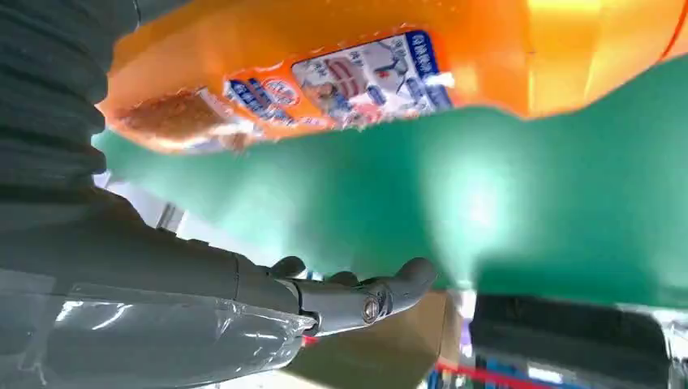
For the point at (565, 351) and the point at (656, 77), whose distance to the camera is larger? The point at (565, 351)
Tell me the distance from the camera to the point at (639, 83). 177 millimetres
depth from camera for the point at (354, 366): 560 millimetres
